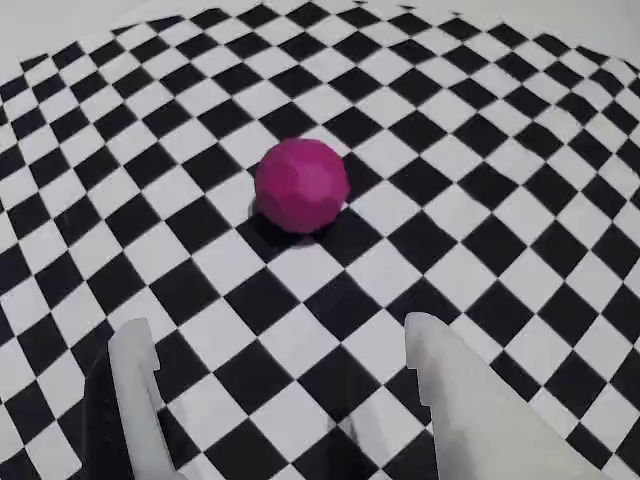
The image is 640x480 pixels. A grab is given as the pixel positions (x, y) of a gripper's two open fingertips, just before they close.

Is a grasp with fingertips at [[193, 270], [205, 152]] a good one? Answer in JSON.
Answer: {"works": false, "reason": "misses"}

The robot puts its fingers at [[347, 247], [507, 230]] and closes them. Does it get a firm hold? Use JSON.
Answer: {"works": false, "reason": "misses"}

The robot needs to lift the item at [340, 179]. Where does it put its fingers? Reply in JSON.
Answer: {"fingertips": [[230, 209], [376, 203]]}

